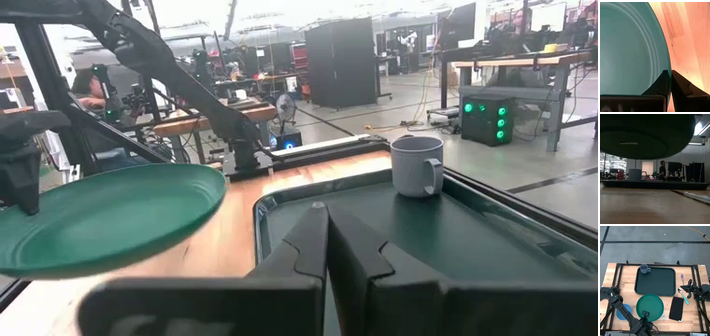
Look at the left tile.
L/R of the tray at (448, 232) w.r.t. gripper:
right
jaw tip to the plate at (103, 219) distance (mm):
391
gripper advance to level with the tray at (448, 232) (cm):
26.6
